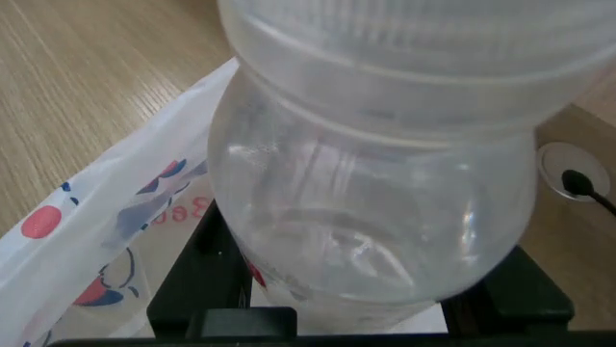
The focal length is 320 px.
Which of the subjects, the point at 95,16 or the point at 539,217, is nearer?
the point at 539,217

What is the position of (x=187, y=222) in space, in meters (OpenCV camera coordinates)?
(-0.083, 0.035, 0.216)

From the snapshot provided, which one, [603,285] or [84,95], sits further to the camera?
[84,95]

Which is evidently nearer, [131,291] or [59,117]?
[131,291]

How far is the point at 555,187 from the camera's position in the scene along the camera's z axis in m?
0.253

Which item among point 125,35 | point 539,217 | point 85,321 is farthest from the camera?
point 125,35

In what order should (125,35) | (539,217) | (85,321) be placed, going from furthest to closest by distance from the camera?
(125,35) → (539,217) → (85,321)

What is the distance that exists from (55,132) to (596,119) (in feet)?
1.609

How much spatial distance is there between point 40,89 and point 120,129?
0.316ft

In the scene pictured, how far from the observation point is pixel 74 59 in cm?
30.0

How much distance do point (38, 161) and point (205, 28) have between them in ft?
0.646

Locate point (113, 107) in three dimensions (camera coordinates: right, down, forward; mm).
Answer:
(-169, -56, 272)

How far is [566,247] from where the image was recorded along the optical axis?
8.88 inches

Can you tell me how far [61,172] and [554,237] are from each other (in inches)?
14.87

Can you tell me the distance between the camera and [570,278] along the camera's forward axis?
0.699 feet

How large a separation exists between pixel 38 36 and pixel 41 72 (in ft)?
0.189

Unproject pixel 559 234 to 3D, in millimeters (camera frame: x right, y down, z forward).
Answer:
(191, 48, 232)

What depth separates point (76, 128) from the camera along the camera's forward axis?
0.259 m

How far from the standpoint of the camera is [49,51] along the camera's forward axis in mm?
305

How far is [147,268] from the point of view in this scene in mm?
201

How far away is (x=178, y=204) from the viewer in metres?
0.223

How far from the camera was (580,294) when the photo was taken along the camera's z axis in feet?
0.680

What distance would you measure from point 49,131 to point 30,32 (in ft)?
0.468
